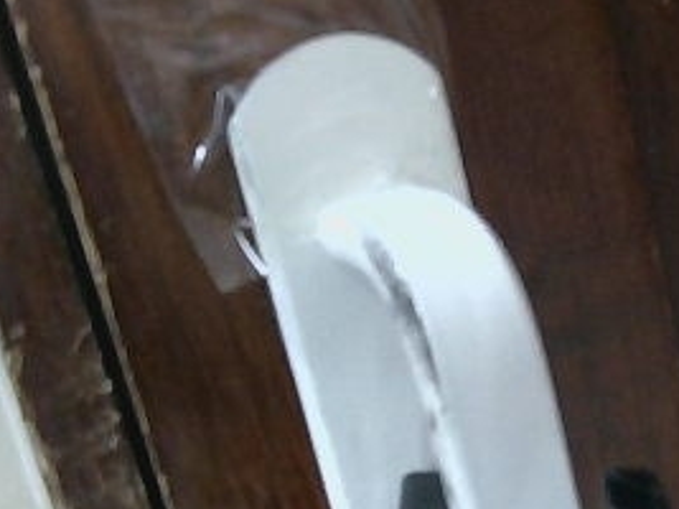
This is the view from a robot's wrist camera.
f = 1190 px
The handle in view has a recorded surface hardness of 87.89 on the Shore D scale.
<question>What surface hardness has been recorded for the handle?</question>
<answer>The recorded surface hardness of the handle is 87.89 on the Shore D scale.</answer>
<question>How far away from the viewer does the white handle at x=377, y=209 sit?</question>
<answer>15.9 cm</answer>
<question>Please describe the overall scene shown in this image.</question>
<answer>A pale handle with a rounded backplate is seen at close range against a dark wooden surface. Clear tape or film appears beside the plate, and a dark gap with rough edges runs along the left side. Small black shapes, possibly parts of a gripper, are visible at the bottom edge.</answer>
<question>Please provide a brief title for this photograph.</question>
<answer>Close View of a Handle</answer>
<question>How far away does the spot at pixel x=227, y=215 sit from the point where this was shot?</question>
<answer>17.1 cm</answer>
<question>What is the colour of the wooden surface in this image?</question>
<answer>The wooden surface is dark reddish brown.</answer>
